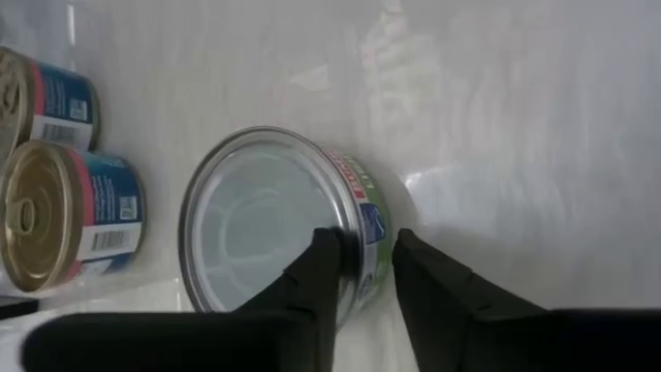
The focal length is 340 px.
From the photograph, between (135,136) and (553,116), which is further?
(135,136)

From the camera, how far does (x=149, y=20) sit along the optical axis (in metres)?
0.215

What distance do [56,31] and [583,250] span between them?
379 millimetres

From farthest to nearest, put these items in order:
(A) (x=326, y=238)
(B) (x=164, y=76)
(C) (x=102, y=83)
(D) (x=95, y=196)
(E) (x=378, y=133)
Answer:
(C) (x=102, y=83)
(B) (x=164, y=76)
(D) (x=95, y=196)
(E) (x=378, y=133)
(A) (x=326, y=238)

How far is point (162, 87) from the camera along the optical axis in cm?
20.7

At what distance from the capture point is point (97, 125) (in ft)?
0.780

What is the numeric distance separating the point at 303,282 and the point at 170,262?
159 mm

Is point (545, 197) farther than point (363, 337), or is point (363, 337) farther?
point (363, 337)

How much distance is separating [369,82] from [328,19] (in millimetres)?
38

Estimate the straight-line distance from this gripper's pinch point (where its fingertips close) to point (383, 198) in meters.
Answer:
0.031

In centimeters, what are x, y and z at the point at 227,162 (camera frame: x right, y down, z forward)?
(-3.9, -1.0, 12.4)

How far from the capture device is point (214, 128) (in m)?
0.185

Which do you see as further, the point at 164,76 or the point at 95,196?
the point at 164,76

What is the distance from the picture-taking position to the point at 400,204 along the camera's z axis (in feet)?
0.443

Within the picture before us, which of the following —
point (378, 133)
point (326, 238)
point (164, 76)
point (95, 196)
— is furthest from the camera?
point (164, 76)

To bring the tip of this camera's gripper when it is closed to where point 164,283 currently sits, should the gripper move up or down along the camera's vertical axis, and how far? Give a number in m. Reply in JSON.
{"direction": "down", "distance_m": 0.037}

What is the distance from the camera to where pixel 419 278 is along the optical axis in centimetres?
7.9

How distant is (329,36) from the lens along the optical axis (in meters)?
0.153

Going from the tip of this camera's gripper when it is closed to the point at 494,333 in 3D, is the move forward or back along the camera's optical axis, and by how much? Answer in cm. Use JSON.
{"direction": "back", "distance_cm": 6.0}

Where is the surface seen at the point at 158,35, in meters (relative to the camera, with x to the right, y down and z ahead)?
(-0.111, -0.098, 0.211)

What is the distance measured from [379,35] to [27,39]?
1.100ft

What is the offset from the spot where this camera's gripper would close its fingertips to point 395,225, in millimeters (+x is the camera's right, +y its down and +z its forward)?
(15, -4, 26)

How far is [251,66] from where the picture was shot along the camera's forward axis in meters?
0.174

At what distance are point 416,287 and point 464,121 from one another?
0.237ft

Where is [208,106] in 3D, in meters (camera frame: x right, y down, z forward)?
(-0.071, -0.047, 0.188)

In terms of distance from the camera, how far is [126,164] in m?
0.216

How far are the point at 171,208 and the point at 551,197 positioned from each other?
0.191 meters
